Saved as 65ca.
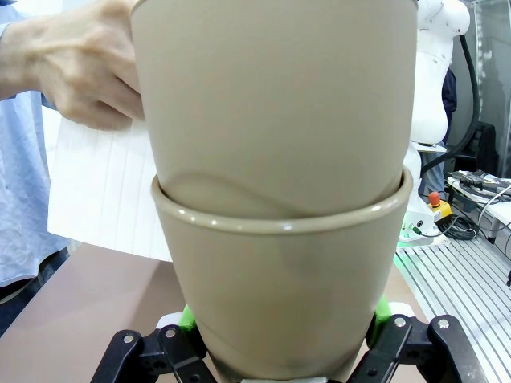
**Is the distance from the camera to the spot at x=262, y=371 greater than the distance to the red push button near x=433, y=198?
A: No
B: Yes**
A: No

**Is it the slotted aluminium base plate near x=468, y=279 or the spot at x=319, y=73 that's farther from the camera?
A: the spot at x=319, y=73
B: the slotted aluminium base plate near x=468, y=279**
B: the slotted aluminium base plate near x=468, y=279

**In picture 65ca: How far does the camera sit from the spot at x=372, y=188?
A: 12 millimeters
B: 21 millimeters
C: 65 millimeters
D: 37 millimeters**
C: 65 millimeters

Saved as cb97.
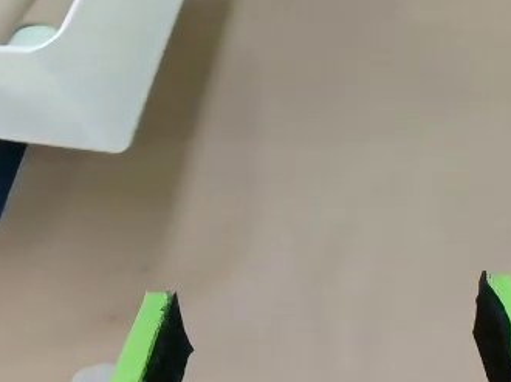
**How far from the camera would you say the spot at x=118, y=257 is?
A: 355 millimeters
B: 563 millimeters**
B: 563 millimeters

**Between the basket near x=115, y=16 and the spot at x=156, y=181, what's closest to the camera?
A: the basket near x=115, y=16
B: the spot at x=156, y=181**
A: the basket near x=115, y=16

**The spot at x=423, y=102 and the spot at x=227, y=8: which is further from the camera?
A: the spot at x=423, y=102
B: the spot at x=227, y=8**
B: the spot at x=227, y=8

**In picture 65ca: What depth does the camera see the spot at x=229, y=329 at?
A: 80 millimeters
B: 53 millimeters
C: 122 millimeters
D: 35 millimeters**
A: 80 millimeters

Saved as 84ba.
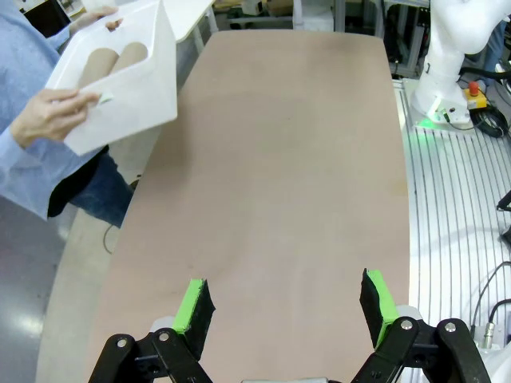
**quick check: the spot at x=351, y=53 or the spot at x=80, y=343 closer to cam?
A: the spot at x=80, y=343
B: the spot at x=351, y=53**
B: the spot at x=351, y=53

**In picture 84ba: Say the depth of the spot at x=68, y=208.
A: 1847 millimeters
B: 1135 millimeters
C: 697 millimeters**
A: 1847 millimeters

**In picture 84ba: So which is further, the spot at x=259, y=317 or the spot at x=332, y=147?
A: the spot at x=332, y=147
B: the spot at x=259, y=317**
A: the spot at x=332, y=147

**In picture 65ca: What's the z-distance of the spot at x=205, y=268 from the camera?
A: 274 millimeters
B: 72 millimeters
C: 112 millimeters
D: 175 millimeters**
B: 72 millimeters

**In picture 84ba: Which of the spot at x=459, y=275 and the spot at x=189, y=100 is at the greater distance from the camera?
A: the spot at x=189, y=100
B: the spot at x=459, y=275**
A: the spot at x=189, y=100

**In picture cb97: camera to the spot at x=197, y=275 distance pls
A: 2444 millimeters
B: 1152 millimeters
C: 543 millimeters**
C: 543 millimeters

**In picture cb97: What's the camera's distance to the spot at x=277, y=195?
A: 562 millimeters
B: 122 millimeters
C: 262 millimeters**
A: 562 millimeters

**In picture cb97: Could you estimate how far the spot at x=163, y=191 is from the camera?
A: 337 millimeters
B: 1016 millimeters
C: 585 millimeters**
C: 585 millimeters

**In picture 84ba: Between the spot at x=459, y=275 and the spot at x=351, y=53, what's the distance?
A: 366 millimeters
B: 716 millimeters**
B: 716 millimeters

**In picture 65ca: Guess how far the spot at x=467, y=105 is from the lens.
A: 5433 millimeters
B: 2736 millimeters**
B: 2736 millimeters

